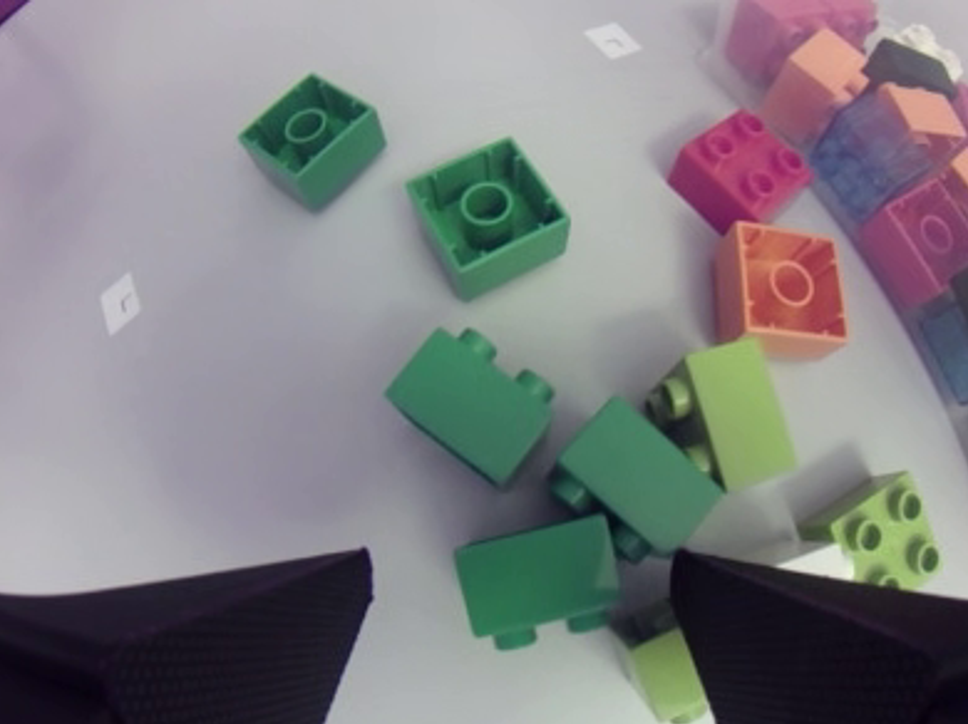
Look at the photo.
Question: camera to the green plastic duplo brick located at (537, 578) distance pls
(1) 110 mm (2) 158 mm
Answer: (1)

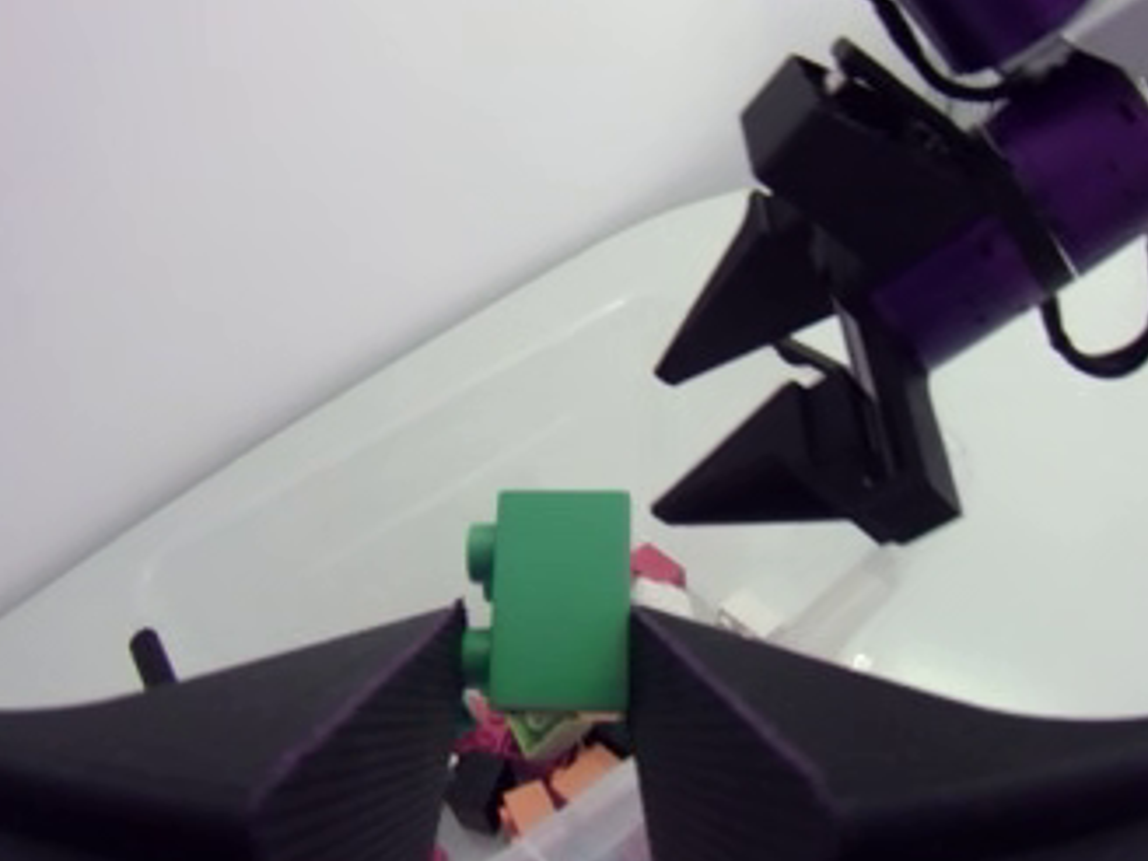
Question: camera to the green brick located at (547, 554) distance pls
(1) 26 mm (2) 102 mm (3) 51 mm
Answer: (2)

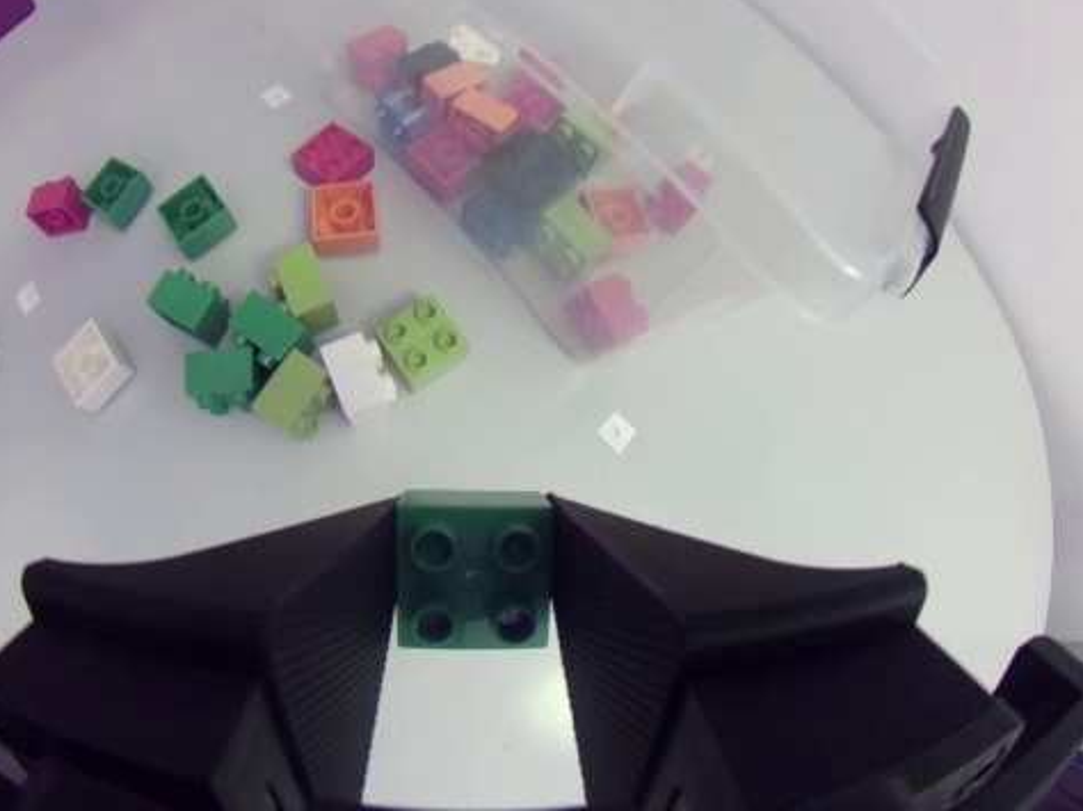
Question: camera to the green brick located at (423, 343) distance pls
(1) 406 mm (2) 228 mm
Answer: (2)

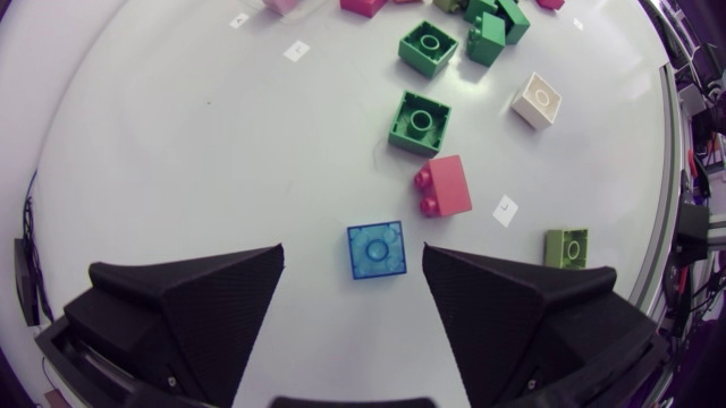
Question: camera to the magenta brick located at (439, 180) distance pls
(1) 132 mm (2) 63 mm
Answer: (1)

